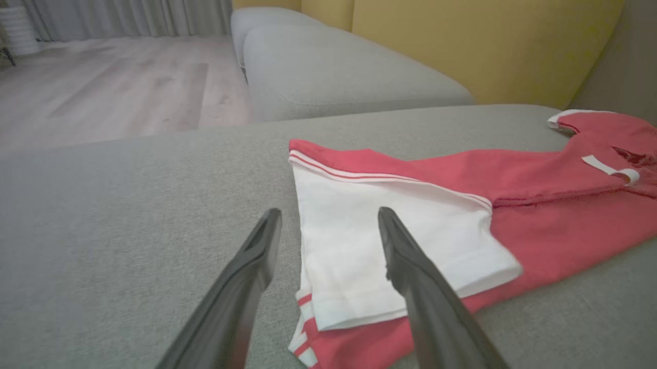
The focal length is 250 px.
[INFO] nearer the camera, the spot at pixel <314, 32> or the spot at pixel <86, 39>: The spot at pixel <314, 32>.
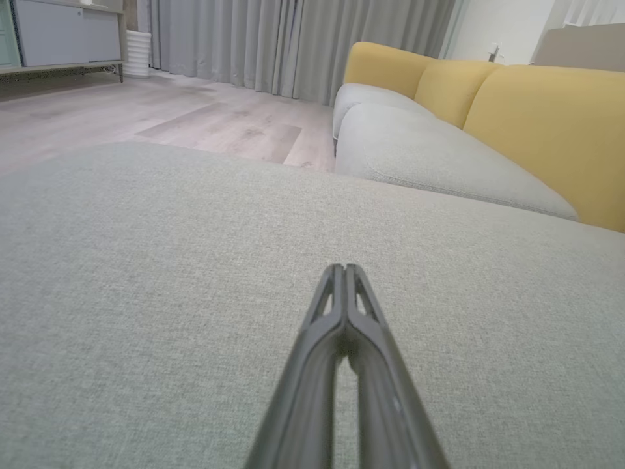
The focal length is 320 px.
[INFO] nearer the camera, the spot at pixel <308, 152> or the spot at pixel <369, 212>: The spot at pixel <369, 212>.
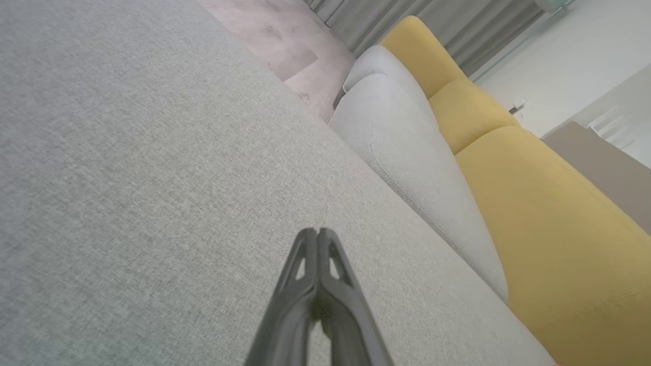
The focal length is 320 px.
[INFO] nearer the camera, the spot at pixel <210, 208> or the spot at pixel <311, 53>: The spot at pixel <210, 208>.
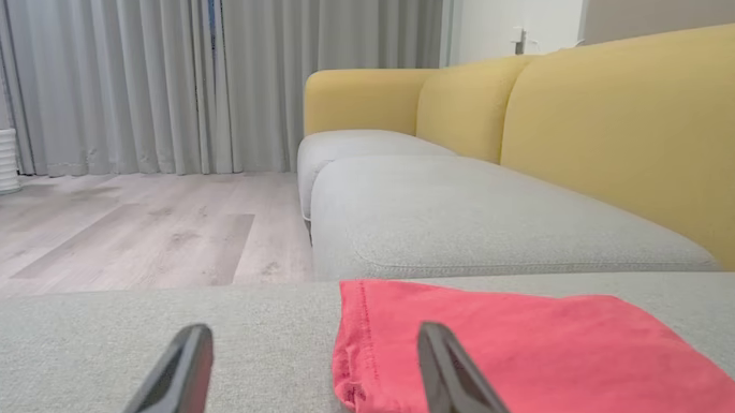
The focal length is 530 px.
[INFO] nearer the camera, the spot at pixel <383, 99> or the spot at pixel <58, 39>: The spot at pixel <383, 99>.
